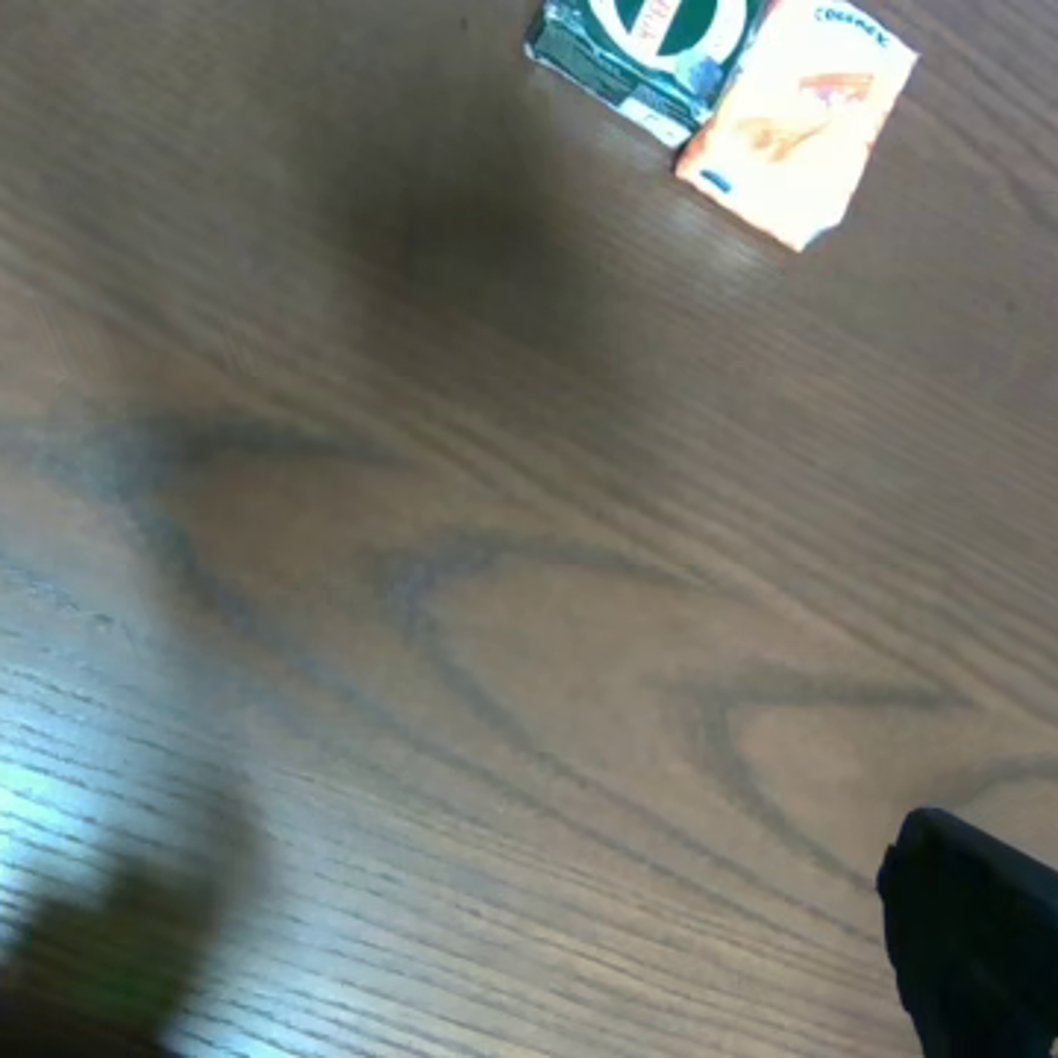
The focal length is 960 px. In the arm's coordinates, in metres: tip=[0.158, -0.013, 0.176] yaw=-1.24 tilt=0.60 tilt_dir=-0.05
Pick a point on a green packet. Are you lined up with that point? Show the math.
Green packet: at (648, 54)
Going straight down, the gripper lands at: (249, 705)
Offset right in the picture: about 0.112 m
Offset up in the picture: about 0.198 m
Picture right, in the arm's axes = (cos(yaw), sin(yaw)) = (cos(-1.24), sin(-1.24)) = (0.325, -0.946)
Picture up, in the arm's axes = (-sin(yaw), cos(yaw)) = (0.946, 0.325)
Move = offset right * picture right + offset up * picture up = 0.112 * (0.325, -0.946) + 0.198 * (0.946, 0.325) = (0.224, -0.042) m
New position = tip + move = (0.158, -0.013) + (0.224, -0.042) = (0.382, -0.055) m
Distance to move = sqrt(0.224^2 + (-0.042)^2) = 0.228 m
Lined up (within 0.02 m)? 0.228 >= 0.02, so no
